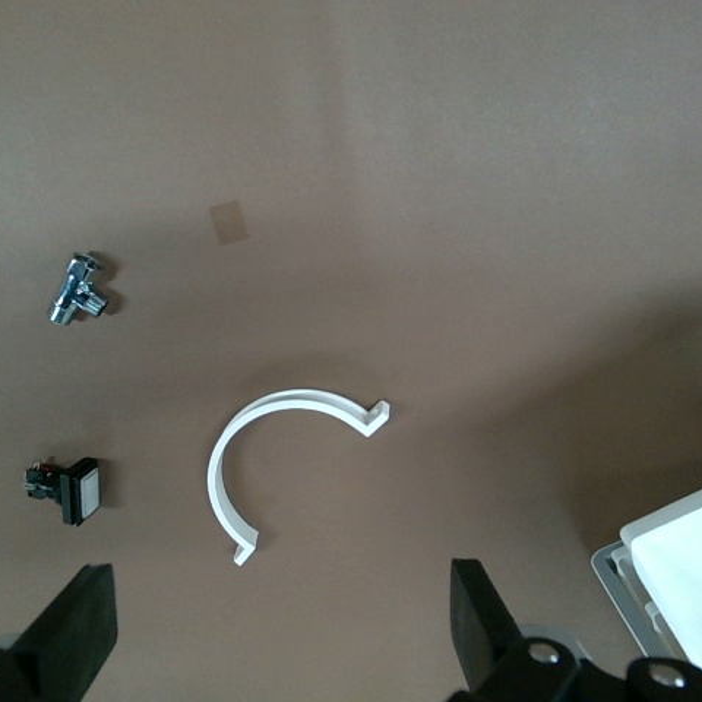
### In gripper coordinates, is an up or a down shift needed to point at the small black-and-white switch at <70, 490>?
down

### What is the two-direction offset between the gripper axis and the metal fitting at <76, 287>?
left 18.1 cm; up 9.2 cm

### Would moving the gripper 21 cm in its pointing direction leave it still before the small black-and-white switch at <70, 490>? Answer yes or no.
yes

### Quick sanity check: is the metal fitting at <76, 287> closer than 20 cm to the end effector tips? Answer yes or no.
no

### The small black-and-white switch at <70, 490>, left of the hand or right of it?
left

